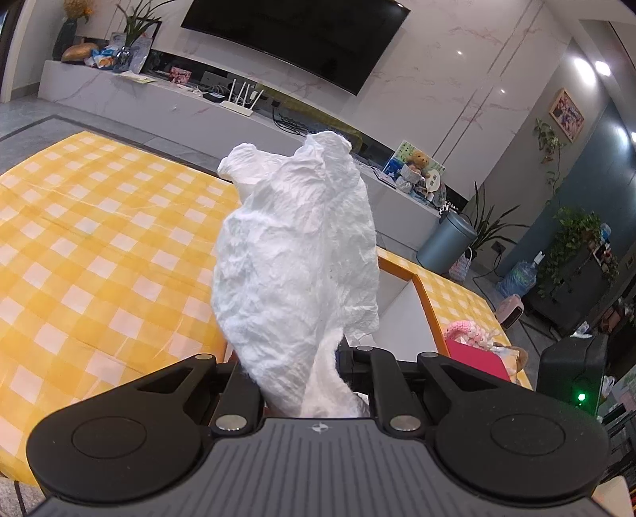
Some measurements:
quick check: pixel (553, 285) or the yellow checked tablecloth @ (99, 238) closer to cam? I'd say the yellow checked tablecloth @ (99, 238).
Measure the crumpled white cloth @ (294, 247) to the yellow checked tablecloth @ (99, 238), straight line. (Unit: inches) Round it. Around 14in.
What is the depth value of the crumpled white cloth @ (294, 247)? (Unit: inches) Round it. Approximately 4in.
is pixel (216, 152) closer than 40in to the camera no
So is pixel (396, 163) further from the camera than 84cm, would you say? yes
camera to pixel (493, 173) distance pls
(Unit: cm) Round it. Roughly 195cm from the viewpoint.
